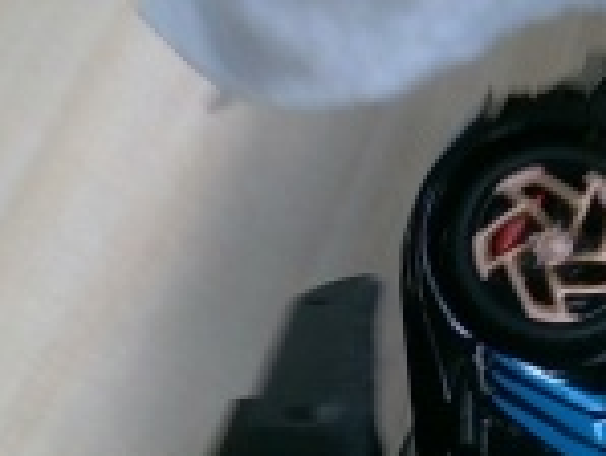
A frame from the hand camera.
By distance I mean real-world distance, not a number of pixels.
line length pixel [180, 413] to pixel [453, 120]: 7.3 cm
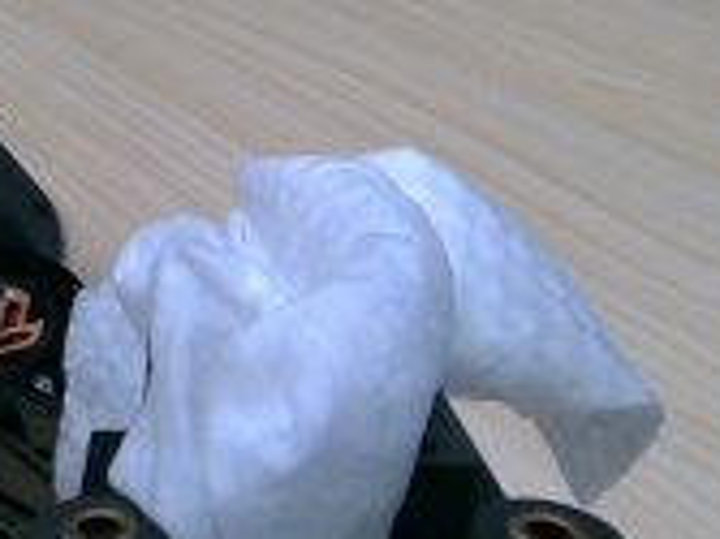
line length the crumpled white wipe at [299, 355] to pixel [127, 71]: 24.9 cm
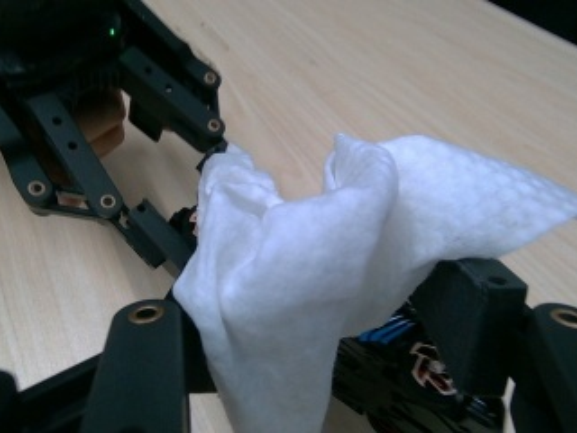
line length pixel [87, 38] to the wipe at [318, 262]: 13.8 cm
